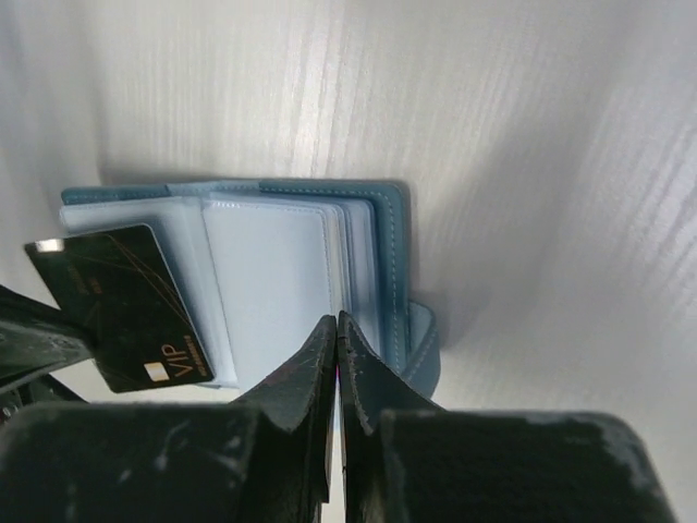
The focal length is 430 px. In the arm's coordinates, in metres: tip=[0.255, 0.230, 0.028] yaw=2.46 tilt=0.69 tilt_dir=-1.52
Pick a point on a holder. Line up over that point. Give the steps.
Holder: pixel (383, 251)
Spot straight below the gripper: (358, 304)
Gap right in the picture ~ 0.011 m
Gap up in the picture ~ 0.026 m
Picture right, in the arm's axes = (cos(yaw), sin(yaw)) = (cos(2.46), sin(2.46)) = (-0.777, 0.630)
Picture up, in the arm's axes = (-sin(yaw), cos(yaw)) = (-0.630, -0.777)
Move = gap right * picture right + gap up * picture up = 0.011 * (-0.777, 0.630) + 0.026 * (-0.630, -0.777) = (-0.025, -0.013) m
New position = tip + move = (0.255, 0.230) + (-0.025, -0.013) = (0.230, 0.217) m
Length of the move = sqrt((-0.025)**2 + (-0.013)**2) = 0.028 m
Already lined up (within 0.02 m)? 0.028 >= 0.02, so no
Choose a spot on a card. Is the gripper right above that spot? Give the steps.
Card: pixel (119, 305)
Spot straight below the gripper: (358, 304)
Gap right in the picture ~ -0.102 m
Gap up in the picture ~ -0.013 m
Picture right, in the arm's axes = (cos(yaw), sin(yaw)) = (cos(2.46), sin(2.46)) = (-0.777, 0.630)
Picture up, in the arm's axes = (-sin(yaw), cos(yaw)) = (-0.630, -0.777)
Move = gap right * picture right + gap up * picture up = -0.102 * (-0.777, 0.630) + (-0.013) * (-0.630, -0.777) = (0.087, -0.054) m
New position = tip + move = (0.255, 0.230) + (0.087, -0.054) = (0.342, 0.176) m
Length of the move = sqrt(0.087**2 + (-0.054)**2) = 0.102 m
Lined up (within 0.02 m)? 0.102 >= 0.02, so no
